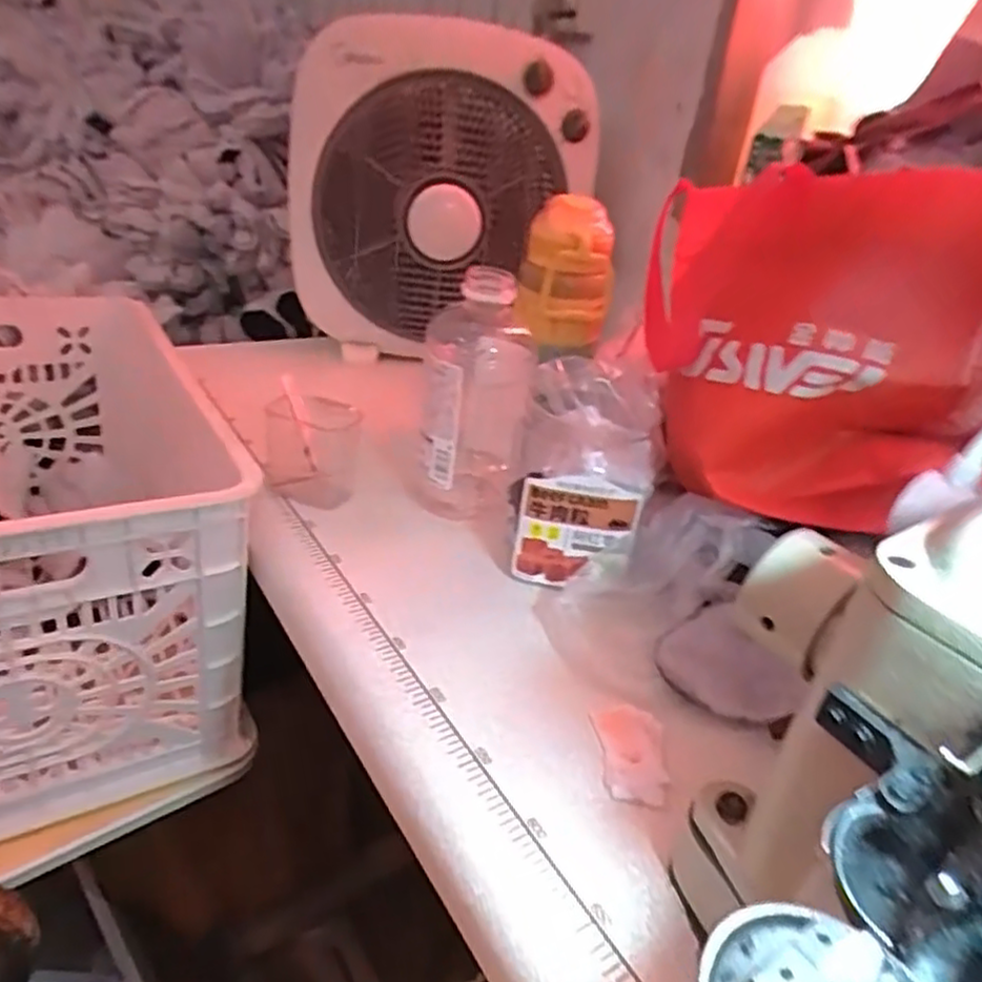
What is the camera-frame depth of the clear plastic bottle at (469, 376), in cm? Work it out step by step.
Edge pixels: (495, 267), (453, 518)
True span across the line of sight: about 20.5 cm
Span in pixels = sqrt((495 - 453)^2 + (518 - 267)^2) = 254 px
Focal length: about 740 px
Distance from the camera = focal length * true span / span in pixels = 740 * 20.5 / 254 = 59.7 cm
